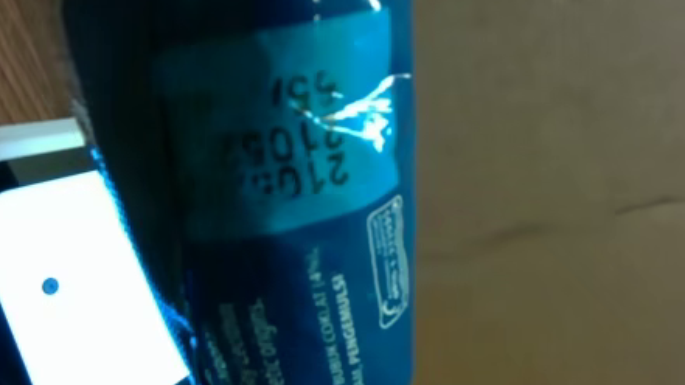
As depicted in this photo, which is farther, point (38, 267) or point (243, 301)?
point (38, 267)

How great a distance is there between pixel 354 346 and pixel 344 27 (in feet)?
0.122

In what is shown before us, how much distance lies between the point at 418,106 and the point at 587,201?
0.281 feet

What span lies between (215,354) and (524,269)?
0.201m

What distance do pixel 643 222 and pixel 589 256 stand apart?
27 millimetres

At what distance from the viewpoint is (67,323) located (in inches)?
4.39

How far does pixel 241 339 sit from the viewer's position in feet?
0.195

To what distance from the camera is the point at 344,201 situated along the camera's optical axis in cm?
5.8

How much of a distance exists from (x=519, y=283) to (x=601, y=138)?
7.4cm

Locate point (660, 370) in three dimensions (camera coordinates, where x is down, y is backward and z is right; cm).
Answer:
(8.6, -23.9, 15.4)

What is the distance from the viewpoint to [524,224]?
0.750 feet

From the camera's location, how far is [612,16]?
203 mm

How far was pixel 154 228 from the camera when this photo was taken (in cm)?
6.1

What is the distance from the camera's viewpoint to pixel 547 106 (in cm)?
21.5

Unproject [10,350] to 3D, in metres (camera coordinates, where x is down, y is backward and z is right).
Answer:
(0.032, -0.099, -0.067)

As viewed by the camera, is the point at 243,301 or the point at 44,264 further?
the point at 44,264

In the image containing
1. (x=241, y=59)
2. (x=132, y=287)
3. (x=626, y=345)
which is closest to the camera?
(x=241, y=59)

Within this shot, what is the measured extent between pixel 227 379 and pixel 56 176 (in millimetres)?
79

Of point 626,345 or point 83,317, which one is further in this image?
point 626,345

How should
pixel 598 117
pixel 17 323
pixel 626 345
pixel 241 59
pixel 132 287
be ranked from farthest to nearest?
pixel 626 345 → pixel 598 117 → pixel 132 287 → pixel 17 323 → pixel 241 59

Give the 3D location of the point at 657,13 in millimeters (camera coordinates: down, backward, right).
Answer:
(-70, -201, 123)

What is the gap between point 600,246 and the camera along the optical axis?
227 millimetres

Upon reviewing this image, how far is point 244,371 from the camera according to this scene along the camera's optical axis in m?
0.060
